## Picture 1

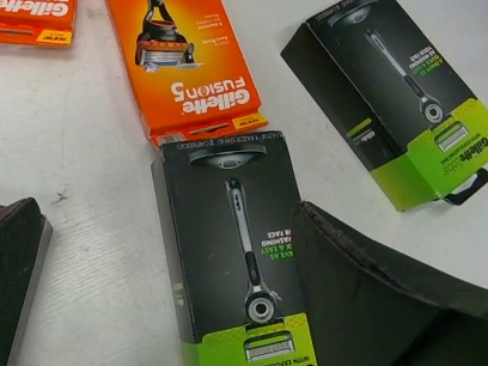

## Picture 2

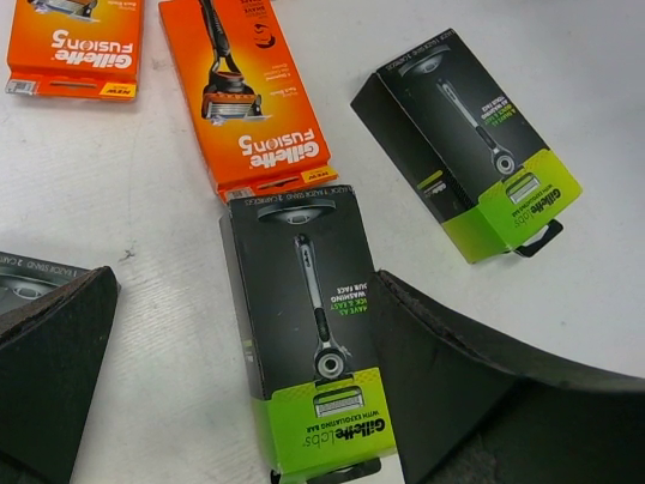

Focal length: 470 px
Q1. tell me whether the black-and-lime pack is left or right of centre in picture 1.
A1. Right

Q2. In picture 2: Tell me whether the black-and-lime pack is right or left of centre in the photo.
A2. Right

